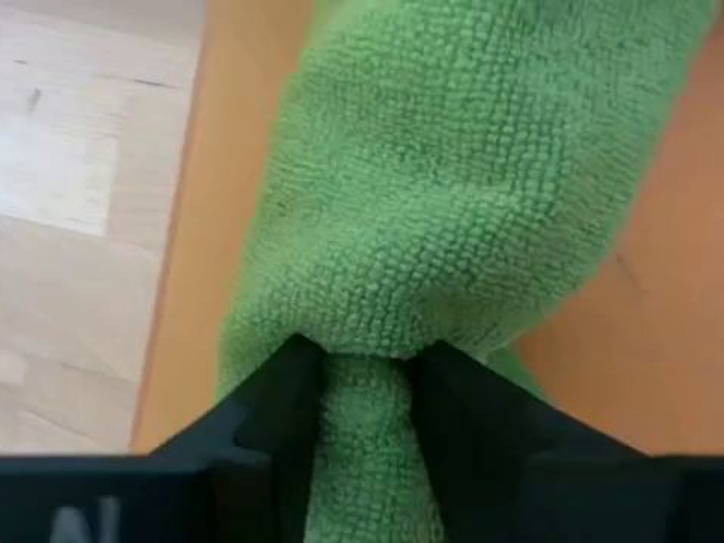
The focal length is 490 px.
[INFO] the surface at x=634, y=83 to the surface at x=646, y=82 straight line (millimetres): 3
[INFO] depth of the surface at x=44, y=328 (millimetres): 164
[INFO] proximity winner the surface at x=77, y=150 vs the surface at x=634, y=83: surface at x=634, y=83
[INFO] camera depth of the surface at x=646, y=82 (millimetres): 105
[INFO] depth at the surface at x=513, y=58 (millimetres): 95
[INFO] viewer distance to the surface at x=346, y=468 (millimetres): 98
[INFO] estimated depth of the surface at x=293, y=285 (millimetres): 98
